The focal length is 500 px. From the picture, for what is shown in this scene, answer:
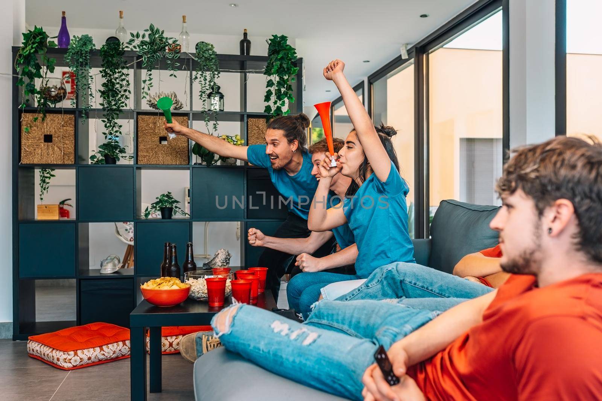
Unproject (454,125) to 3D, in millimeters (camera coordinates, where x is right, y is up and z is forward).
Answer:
(1475, 718, 4840)

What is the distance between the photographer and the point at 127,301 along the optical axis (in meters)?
3.65

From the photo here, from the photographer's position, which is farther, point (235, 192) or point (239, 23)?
point (239, 23)

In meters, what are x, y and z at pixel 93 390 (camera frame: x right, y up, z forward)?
(-1.01, -0.92, 2.45)

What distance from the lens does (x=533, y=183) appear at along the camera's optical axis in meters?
0.75

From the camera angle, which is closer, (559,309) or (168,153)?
(559,309)

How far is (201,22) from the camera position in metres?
4.80

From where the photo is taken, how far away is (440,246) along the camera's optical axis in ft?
9.64

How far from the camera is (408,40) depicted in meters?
5.27

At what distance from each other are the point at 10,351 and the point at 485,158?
3863mm

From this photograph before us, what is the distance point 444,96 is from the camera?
5008 mm

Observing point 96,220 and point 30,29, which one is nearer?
point 96,220

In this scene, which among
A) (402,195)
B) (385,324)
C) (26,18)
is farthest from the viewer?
(26,18)

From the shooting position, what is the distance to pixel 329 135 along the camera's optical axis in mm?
2324

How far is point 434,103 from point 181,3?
8.70 ft

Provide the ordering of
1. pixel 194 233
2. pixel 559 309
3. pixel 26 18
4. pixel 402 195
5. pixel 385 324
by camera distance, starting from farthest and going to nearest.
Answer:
pixel 194 233 > pixel 26 18 > pixel 402 195 > pixel 385 324 > pixel 559 309

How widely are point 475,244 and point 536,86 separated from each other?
1.32 metres

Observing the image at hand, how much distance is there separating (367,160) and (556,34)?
179 centimetres

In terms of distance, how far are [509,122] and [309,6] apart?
1962 mm

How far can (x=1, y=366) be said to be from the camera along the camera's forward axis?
290 centimetres

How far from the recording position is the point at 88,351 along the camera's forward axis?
2.83m

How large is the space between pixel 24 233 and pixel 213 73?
5.79 ft

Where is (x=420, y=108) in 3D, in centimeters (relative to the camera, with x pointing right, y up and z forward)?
(127, 98, 537)
